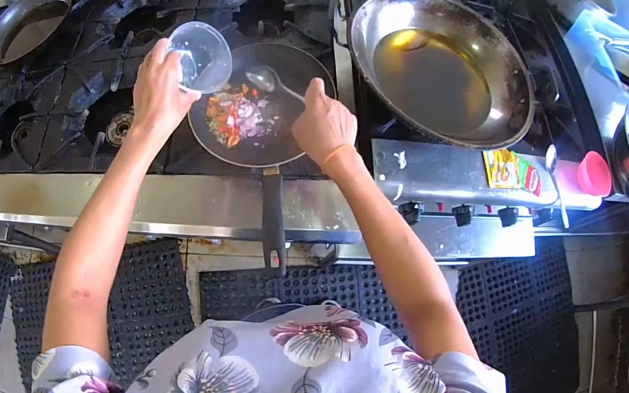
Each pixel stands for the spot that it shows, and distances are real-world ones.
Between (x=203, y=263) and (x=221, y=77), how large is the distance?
988 mm

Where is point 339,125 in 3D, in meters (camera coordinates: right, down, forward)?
(0.031, -0.085, 0.416)

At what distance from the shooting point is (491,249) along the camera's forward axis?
938 millimetres

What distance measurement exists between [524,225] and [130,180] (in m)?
1.076

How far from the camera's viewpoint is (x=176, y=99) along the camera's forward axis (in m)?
0.395

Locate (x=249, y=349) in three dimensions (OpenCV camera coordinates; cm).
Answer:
(-4.4, 11.1, 23.6)

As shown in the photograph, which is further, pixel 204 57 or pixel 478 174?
pixel 478 174

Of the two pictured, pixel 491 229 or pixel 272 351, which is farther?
pixel 491 229

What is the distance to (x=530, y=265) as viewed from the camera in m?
1.481

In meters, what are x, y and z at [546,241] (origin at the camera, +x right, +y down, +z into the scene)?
(1.226, 0.222, 1.538)

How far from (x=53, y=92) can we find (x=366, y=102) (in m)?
0.693

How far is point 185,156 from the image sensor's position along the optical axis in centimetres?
58.2

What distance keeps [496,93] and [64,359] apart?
811 millimetres

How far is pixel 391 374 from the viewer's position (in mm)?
221

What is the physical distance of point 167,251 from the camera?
131.5 cm

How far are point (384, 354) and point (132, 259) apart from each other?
1.332 m

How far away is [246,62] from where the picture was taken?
630mm

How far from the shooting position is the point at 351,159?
402 mm

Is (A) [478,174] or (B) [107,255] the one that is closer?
(B) [107,255]

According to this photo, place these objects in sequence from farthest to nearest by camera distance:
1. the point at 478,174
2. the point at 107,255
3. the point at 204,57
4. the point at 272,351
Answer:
the point at 478,174 → the point at 204,57 → the point at 107,255 → the point at 272,351

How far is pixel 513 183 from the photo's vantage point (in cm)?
63.0

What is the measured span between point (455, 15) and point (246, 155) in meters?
0.560

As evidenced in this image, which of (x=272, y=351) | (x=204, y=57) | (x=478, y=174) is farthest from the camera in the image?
(x=478, y=174)
